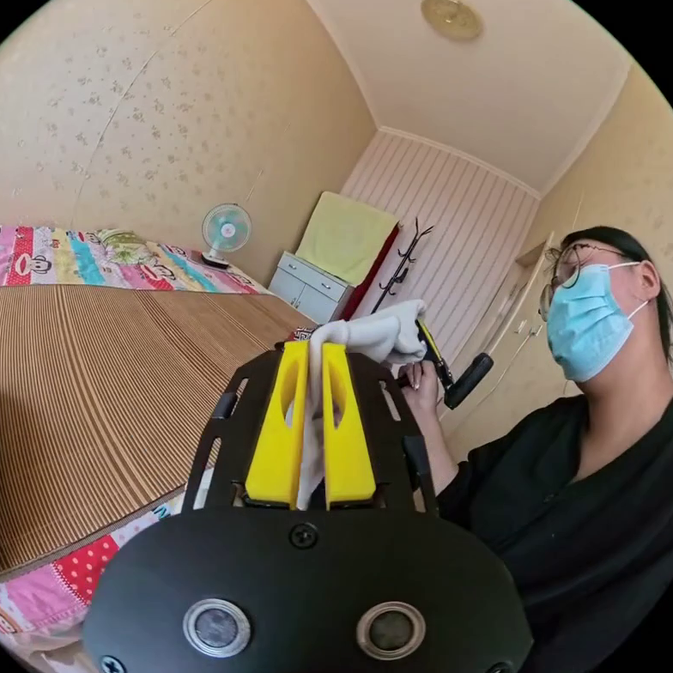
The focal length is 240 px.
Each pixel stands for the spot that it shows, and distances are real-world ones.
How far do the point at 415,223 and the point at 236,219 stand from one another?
200.8cm

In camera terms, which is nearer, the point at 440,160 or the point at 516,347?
the point at 516,347

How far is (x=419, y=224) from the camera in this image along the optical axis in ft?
8.497

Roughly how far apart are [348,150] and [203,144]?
181.9 centimetres

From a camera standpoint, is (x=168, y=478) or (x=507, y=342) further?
(x=507, y=342)

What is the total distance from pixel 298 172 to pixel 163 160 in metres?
1.343

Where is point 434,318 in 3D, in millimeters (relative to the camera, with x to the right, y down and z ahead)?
(1135, -208, 2679)

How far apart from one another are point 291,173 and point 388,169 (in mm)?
1324

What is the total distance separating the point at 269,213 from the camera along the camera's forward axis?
2.111 meters

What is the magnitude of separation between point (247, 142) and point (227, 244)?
2.814 ft

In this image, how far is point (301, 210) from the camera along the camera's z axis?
2455 mm

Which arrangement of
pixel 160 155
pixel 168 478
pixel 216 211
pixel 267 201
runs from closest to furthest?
pixel 168 478 → pixel 160 155 → pixel 216 211 → pixel 267 201

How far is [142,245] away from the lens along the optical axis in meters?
1.053

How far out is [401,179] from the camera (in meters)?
2.568

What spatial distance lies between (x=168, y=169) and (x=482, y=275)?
10.091 ft

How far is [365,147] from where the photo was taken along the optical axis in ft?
8.490

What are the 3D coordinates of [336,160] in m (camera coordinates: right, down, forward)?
(0.043, -2.027, 2.374)

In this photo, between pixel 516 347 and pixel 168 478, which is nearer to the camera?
pixel 168 478

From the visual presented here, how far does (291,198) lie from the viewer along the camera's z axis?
87.42 inches

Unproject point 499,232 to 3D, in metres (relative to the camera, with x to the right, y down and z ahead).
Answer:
(1.916, -1.221, 2.342)

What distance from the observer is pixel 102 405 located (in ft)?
1.061

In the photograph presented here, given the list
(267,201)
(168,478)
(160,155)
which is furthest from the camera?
(267,201)

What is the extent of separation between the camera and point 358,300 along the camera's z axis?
109.13 inches
